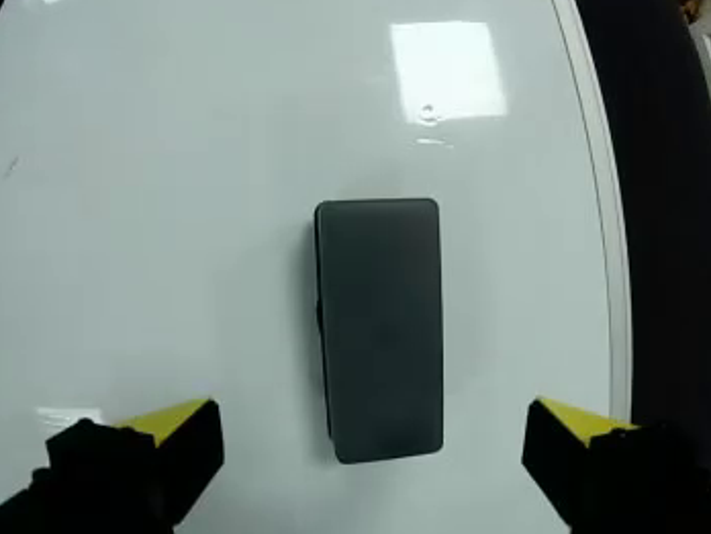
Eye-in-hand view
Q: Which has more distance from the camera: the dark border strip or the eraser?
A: The farther one is the dark border strip.
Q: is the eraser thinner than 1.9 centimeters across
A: no
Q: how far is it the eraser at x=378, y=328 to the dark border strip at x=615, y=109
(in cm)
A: Somewhere around 19.5 centimeters.
